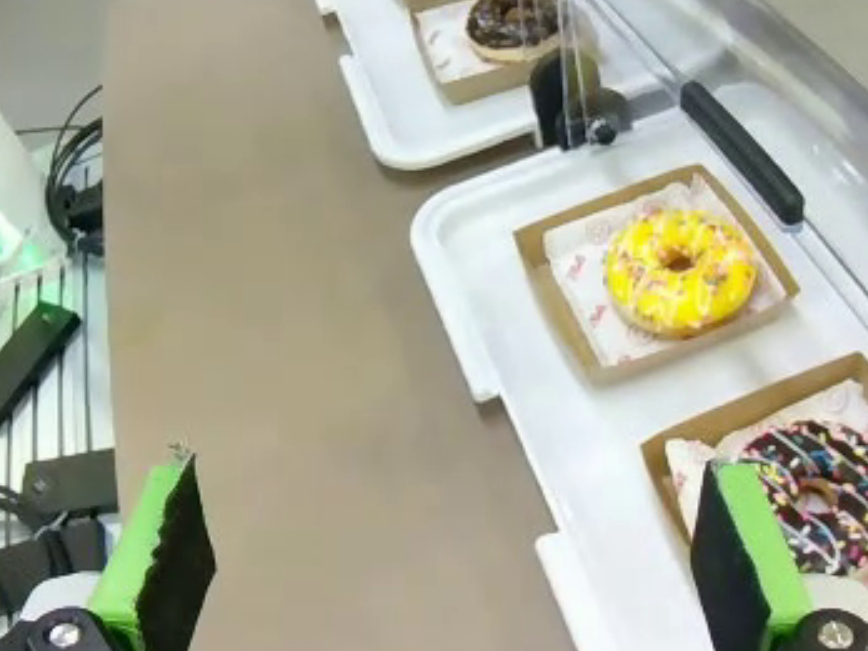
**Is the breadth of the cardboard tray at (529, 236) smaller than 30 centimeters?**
yep

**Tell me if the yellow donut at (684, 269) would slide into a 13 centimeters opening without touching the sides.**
yep

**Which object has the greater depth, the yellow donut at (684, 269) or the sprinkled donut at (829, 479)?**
the yellow donut

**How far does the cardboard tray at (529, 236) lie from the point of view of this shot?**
approximately 60.1 centimeters

